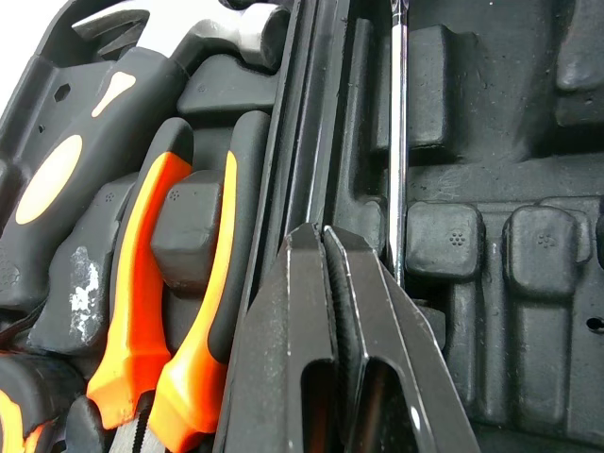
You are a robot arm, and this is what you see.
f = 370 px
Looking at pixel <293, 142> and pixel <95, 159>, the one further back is pixel <95, 159>.
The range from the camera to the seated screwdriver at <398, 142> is 11 cm.
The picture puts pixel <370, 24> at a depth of 12 cm.
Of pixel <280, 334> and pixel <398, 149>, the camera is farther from pixel <398, 149>.
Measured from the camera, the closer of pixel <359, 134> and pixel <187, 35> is pixel <359, 134>.
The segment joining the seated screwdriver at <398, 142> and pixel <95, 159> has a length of 11 cm.
